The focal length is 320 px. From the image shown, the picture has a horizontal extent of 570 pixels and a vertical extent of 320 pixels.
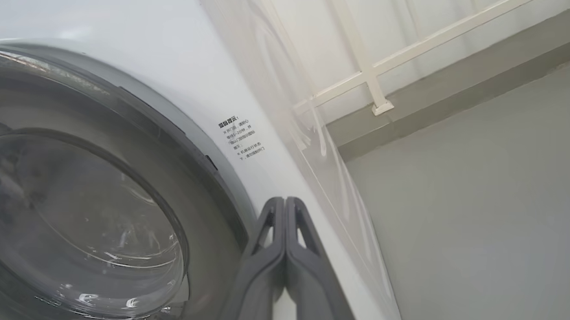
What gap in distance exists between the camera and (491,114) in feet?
3.257

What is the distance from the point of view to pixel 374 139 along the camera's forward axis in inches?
45.29

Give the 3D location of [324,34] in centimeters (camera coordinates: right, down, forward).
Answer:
(13.7, -45.1, 118.0)

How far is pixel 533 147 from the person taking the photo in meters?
0.792

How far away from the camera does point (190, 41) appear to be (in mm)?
288

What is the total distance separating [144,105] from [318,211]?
8.14 inches

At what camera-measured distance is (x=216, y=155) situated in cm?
31.4

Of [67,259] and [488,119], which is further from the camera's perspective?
[488,119]

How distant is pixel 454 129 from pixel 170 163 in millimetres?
979

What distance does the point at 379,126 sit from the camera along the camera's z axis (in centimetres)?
114.0

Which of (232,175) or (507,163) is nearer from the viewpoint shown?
(232,175)

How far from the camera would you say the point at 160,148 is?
278 mm

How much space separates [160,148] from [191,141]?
0.027 m

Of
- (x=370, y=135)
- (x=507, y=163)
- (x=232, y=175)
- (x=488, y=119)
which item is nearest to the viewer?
(x=232, y=175)

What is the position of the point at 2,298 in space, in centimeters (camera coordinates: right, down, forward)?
(-42.1, 20.5, 43.5)

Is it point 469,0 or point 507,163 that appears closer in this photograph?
point 507,163

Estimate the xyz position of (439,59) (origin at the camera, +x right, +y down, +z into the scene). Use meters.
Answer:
(0.587, -0.385, 1.256)

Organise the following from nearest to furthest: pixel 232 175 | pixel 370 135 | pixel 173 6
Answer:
pixel 173 6, pixel 232 175, pixel 370 135

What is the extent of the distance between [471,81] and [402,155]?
0.333 meters

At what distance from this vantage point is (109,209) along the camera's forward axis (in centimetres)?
42.5

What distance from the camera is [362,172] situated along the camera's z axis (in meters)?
1.092

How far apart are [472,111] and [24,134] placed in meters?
1.154

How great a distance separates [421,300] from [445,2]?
98.7 cm
